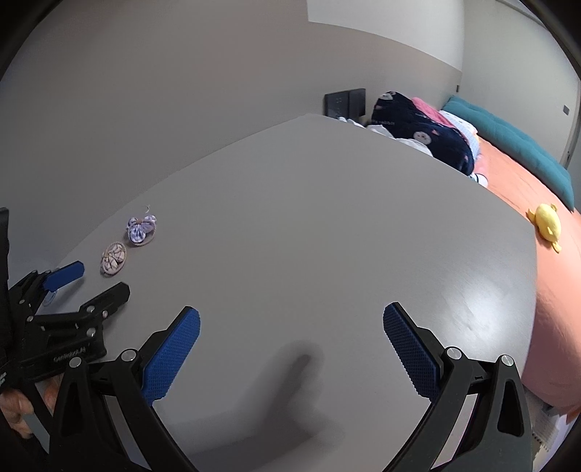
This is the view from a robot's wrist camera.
**Question:** What distance separates point [415, 231] from the camera? I need it in mm. No need to be exact. Return JSON.
**Answer:** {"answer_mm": 202}

**Question:** Please tell me the depth of point [392, 321] as seen from the camera. I need it in mm. No need to be exact. Return JSON.
**Answer:** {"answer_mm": 100}

**Question:** Which one is closer up, point [268, 241] or point [416, 140]? Return JSON.
**Answer:** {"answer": "point [268, 241]"}

**Question:** I'd like the distance from the camera to point [206, 219]. I need it in mm. No need to be exact. Return JSON.
**Answer:** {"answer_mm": 230}

